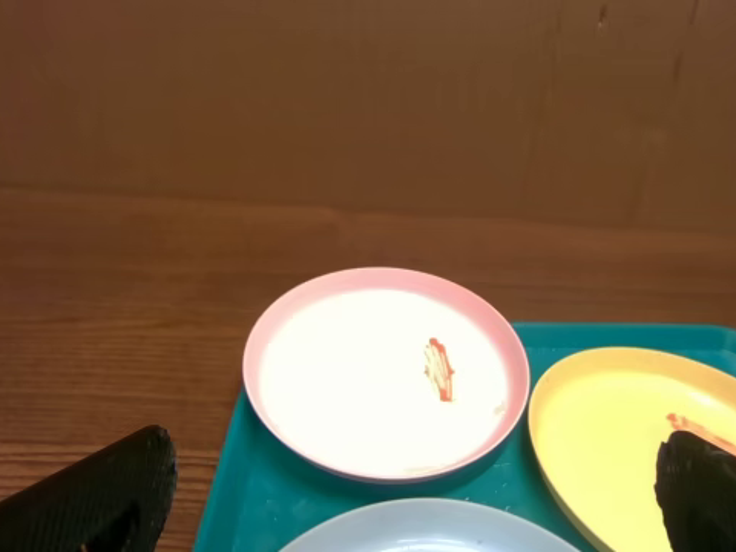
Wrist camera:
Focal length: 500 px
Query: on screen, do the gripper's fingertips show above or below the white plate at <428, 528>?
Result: above
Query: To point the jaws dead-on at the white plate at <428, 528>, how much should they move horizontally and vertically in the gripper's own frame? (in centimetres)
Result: right 0.6 centimetres, down 14.5 centimetres
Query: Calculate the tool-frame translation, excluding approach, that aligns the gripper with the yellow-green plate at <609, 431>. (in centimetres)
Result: right 12.4 centimetres, down 15.8 centimetres
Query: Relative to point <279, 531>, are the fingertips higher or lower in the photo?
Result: higher
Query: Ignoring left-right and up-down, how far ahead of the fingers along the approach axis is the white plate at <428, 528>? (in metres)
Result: 0.093 metres
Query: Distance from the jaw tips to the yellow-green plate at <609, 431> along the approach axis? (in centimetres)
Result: 17.4 centimetres
